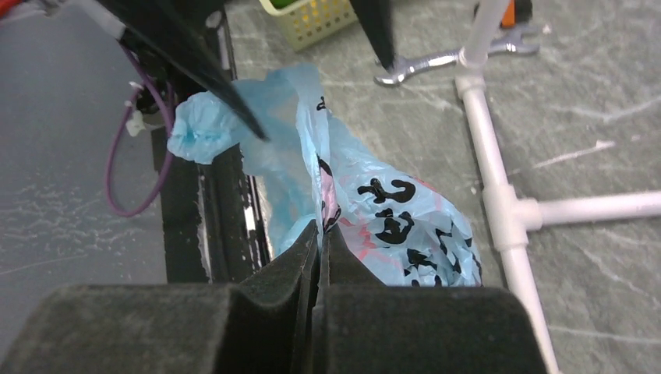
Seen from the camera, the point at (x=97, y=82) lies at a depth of 20.6 inches.
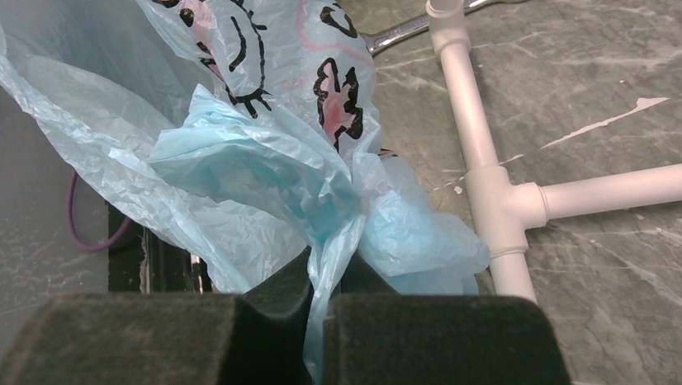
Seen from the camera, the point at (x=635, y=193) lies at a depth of 9.5 inches.
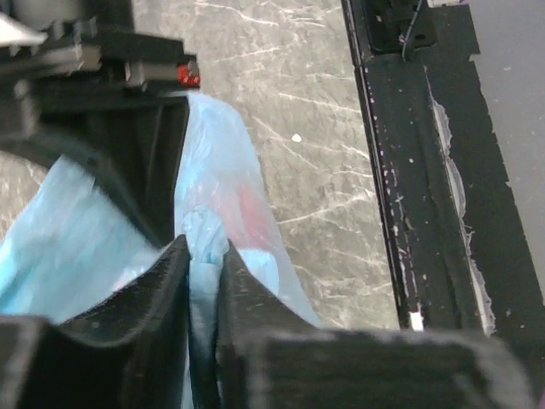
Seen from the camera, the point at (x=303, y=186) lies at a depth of 18.2 inches.
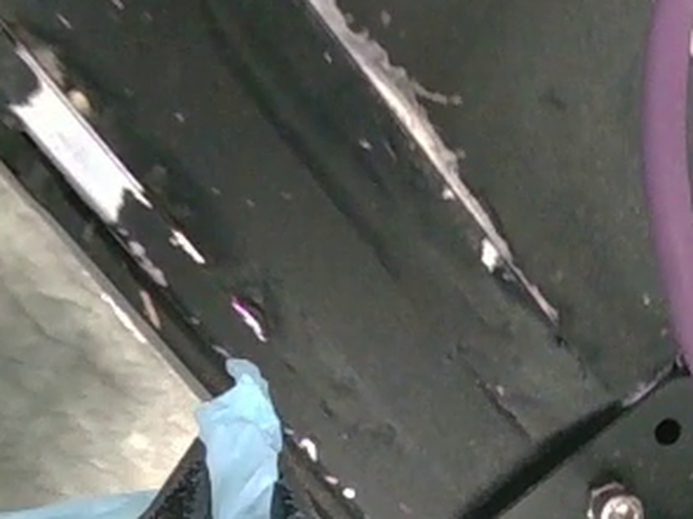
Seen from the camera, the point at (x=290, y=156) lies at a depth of 8.4 inches.
